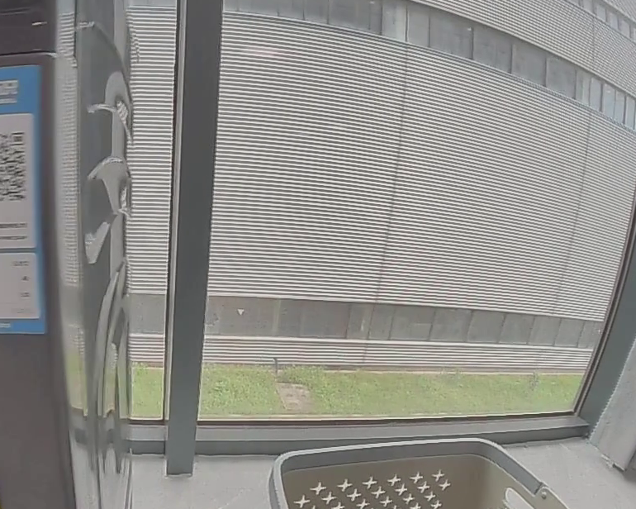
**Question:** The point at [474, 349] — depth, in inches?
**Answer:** Somewhere near 51.2 in.

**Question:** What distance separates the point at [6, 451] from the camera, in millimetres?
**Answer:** Looks like 152 mm.

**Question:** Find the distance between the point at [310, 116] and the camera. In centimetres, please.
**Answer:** The depth is 99.2 cm.

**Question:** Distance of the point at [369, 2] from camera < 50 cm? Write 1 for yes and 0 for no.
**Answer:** 0

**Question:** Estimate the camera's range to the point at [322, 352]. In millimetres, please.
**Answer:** About 1117 mm from the camera.

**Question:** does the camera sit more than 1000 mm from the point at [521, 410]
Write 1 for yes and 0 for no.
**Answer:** 1

